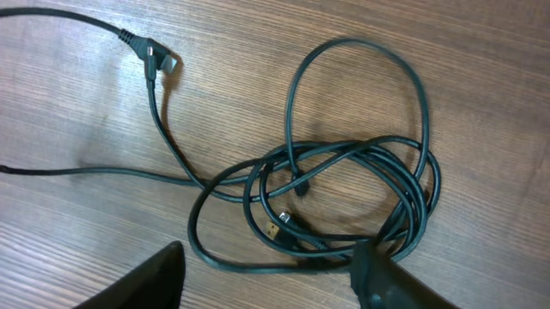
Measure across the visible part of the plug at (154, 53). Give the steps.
Physical span ≈ 6.0 cm
Edge pixels: (120, 32), (174, 66)
Span in pixels = √((174 − 120)² + (66 − 32)²) = 64 px
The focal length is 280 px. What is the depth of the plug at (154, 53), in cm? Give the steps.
Depth = focal length × physical span ÷ span in pixels = 280 × 6.0 ÷ 64 = 26.2 cm
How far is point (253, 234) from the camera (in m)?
0.255
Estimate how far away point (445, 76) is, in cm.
23.5
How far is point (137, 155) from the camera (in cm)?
26.4
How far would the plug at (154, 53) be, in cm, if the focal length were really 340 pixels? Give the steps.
Depth = focal length × physical span ÷ span in pixels = 340 × 6.0 ÷ 64 = 31.9 cm
